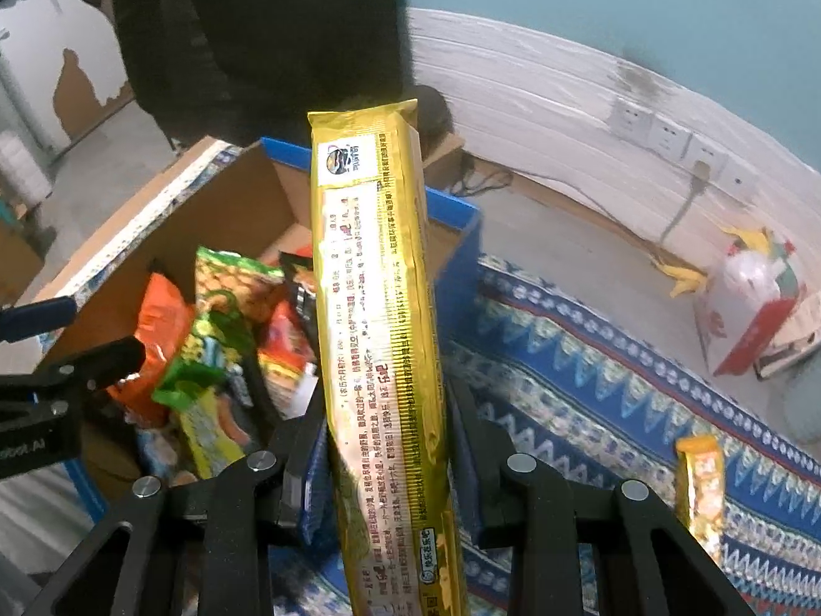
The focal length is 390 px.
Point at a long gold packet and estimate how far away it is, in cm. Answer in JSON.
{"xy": [383, 327], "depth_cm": 9.9}
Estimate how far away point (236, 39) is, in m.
0.50
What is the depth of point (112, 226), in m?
0.45
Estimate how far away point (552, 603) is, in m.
0.04
